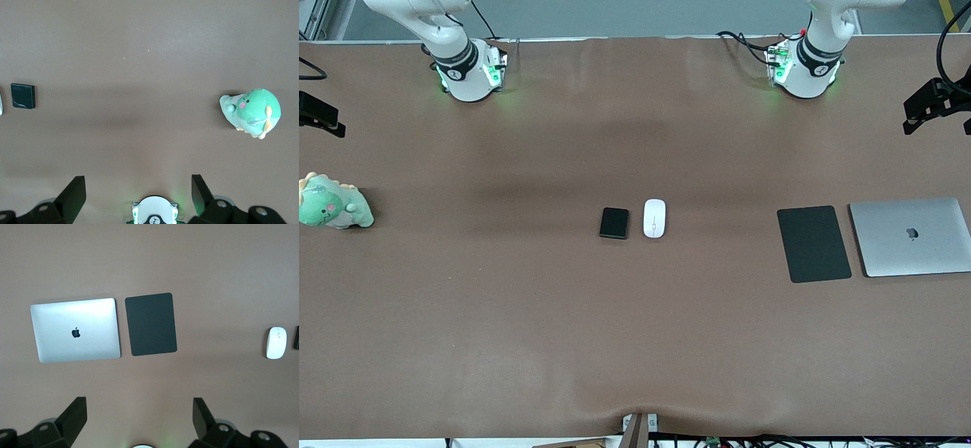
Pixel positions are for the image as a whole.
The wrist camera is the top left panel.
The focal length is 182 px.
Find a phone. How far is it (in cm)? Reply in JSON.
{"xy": [23, 96], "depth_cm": 61.8}
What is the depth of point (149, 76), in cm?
60.1
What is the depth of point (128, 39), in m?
0.571
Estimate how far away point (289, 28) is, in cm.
54.5
